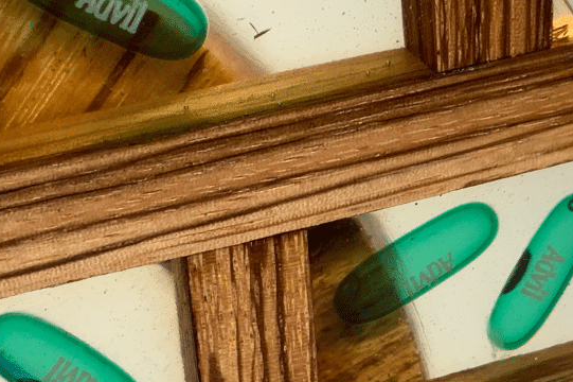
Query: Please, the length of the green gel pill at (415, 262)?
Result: 20 mm
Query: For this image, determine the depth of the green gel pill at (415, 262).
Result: 128 mm
